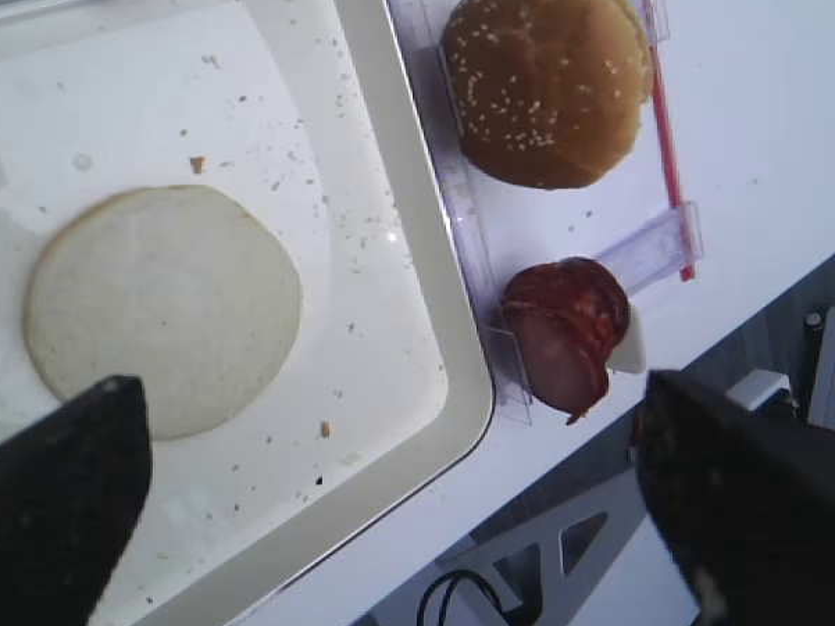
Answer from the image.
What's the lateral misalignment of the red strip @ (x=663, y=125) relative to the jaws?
Right by 6.4 in.

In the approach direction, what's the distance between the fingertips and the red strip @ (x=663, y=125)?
Approx. 11.8 in.

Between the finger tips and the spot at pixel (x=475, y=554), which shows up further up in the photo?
The finger tips.

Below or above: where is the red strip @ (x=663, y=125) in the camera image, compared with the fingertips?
Above.

